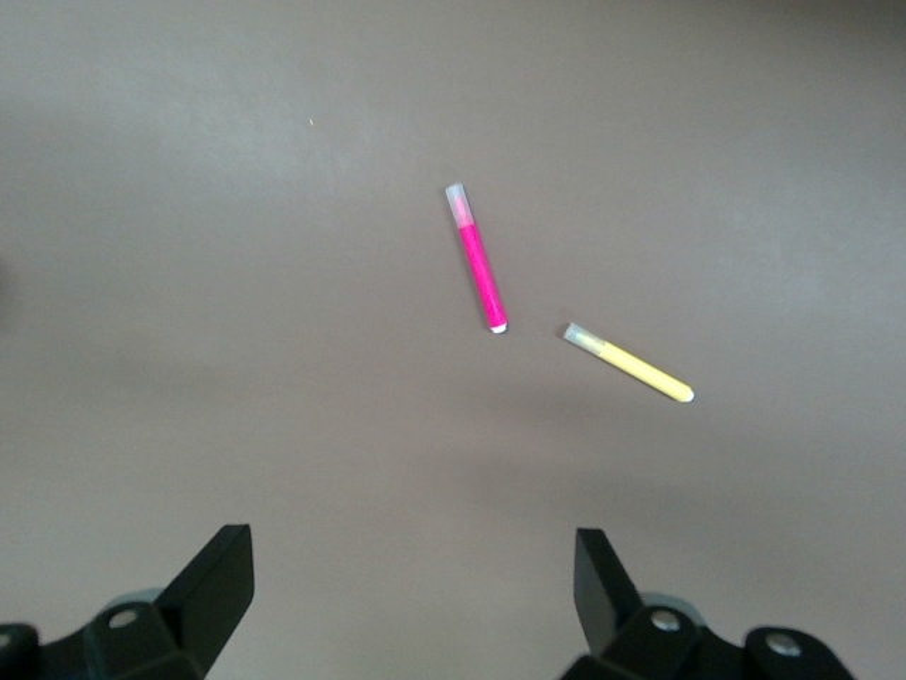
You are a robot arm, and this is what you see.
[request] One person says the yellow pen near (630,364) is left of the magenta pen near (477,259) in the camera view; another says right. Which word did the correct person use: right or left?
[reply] Right.
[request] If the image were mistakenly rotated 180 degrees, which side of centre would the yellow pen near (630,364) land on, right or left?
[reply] Left.
